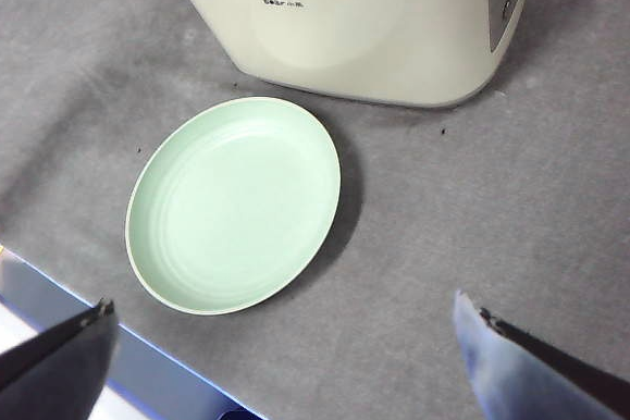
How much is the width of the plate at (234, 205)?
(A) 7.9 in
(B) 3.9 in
A
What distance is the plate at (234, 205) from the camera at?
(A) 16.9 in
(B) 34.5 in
A
